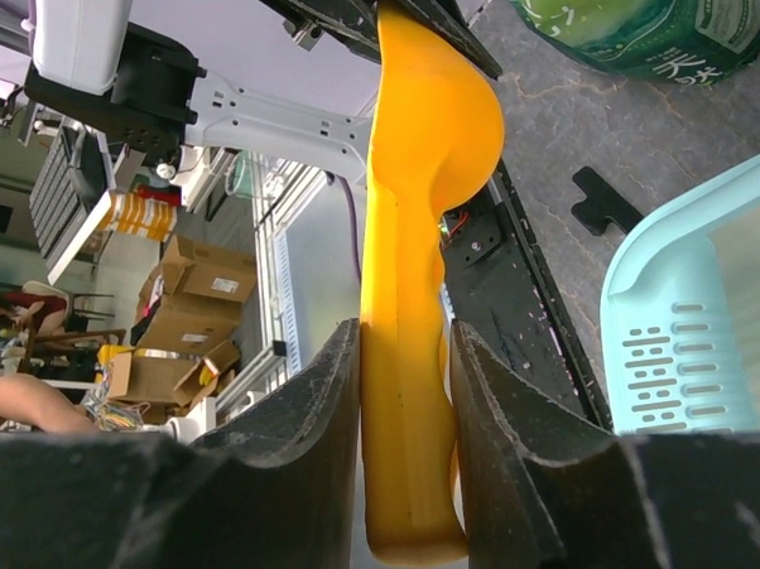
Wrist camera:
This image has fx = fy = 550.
<question>Using a depth slice that isolates whichever of the handle at pixel column 415, row 536 and the scoop at pixel column 438, row 117 is nearer, would the slice contain the scoop at pixel column 438, row 117?</question>
<answer>no</answer>
<question>In the OpenGL convention, where the camera looks down the negative z axis, which object has the more negative z value, the handle at pixel column 415, row 536 or the scoop at pixel column 438, row 117?</question>
<answer>the scoop</answer>
